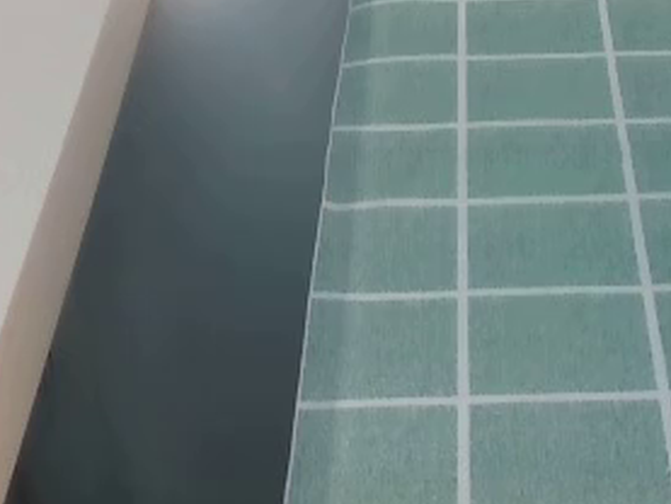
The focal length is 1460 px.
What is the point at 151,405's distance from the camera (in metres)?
0.772

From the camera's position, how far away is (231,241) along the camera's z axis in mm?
718

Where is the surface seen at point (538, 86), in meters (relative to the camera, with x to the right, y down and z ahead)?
(0.068, -0.056, 0.484)

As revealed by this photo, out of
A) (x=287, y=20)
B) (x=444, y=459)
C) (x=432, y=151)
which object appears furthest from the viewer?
(x=287, y=20)

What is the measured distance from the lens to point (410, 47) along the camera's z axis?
0.511m

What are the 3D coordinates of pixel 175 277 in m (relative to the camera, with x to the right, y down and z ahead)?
(-0.078, 0.013, 0.734)

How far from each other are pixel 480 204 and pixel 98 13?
19.3cm

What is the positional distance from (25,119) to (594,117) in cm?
18.9

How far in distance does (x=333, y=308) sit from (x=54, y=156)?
129mm

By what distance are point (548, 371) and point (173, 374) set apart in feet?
1.377

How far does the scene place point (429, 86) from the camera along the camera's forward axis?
490mm

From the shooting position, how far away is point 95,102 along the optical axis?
0.530 m

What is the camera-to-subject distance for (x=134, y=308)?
74.8 cm

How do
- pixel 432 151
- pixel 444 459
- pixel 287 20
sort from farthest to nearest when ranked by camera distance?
pixel 287 20 → pixel 432 151 → pixel 444 459

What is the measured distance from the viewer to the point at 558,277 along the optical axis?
40.5 cm

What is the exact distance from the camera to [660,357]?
1.230 feet

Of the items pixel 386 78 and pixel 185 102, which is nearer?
pixel 386 78

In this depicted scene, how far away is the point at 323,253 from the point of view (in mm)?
424

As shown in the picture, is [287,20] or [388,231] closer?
[388,231]

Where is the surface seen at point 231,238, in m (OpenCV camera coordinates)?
(-0.050, -0.006, 0.717)

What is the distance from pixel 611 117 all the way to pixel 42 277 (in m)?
0.184

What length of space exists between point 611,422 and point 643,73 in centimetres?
16.6

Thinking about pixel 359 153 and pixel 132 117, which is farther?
pixel 132 117
